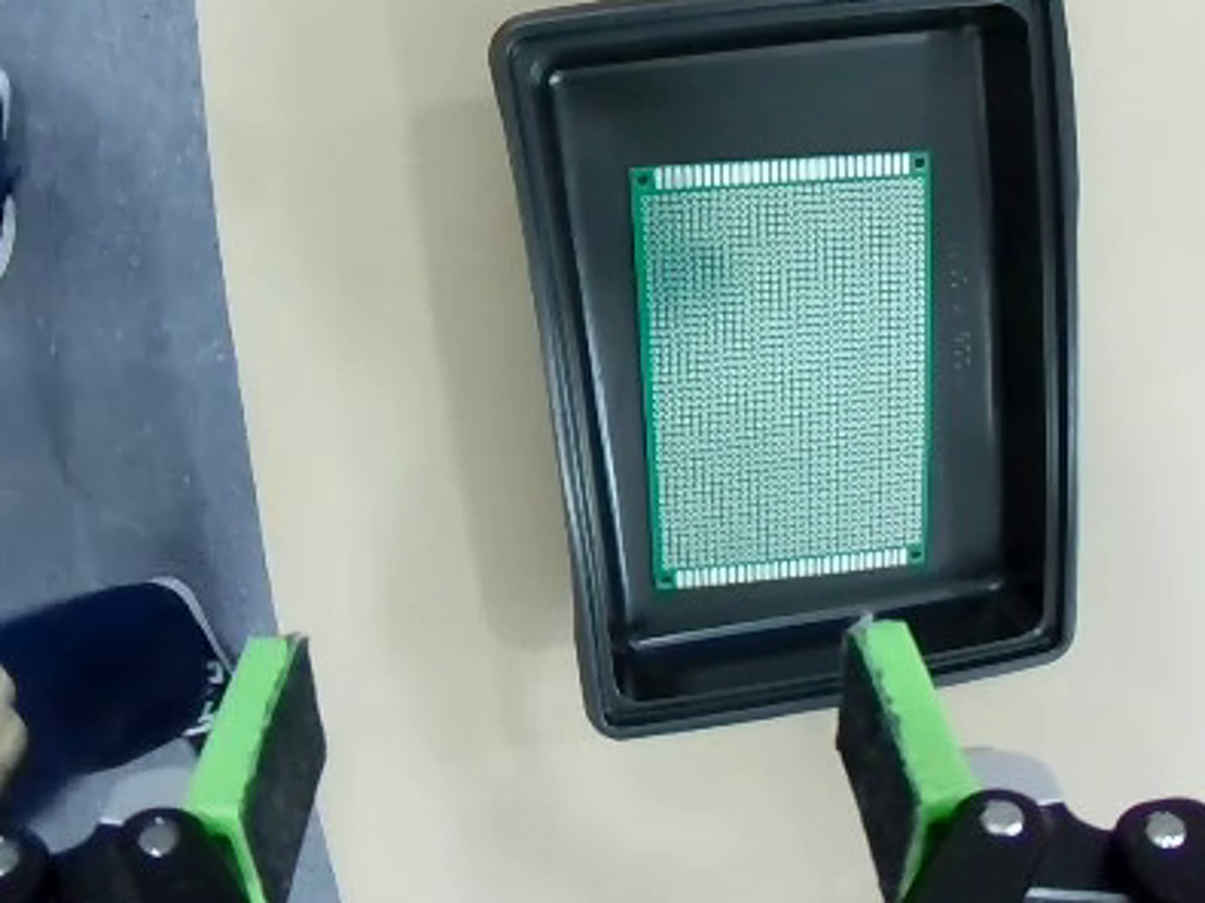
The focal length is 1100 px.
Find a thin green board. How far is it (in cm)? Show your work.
Location: (779, 266)
Edges: (645, 379), (928, 362)
Span in the image = sqrt((928 - 645)**2 + (379 - 362)**2) = 284 px
Physical span ~ 7.8 cm
Distance = focal length * physical span / span in the image = 1100 * 7.8 / 284 = 30.2 cm
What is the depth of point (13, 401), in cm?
118.0
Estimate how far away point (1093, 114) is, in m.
0.278
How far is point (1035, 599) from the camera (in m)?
0.287
